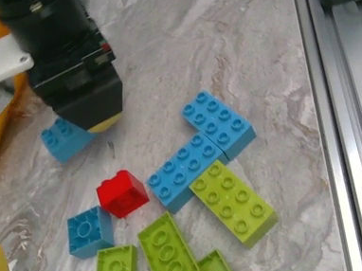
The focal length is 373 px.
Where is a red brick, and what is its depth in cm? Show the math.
Pixel: (122, 192)
Opposite edges: (111, 178), (132, 211)
Span in pixels = √((132 − 111)² + (211 − 178)²) = 39 px
Real span ≈ 3.4 cm
Distance = focal length × real span / span in pixels = 373 × 3.4 / 39 = 32.5 cm
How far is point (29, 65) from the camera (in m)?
0.277
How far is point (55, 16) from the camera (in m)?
0.260
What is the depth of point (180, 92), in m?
0.378
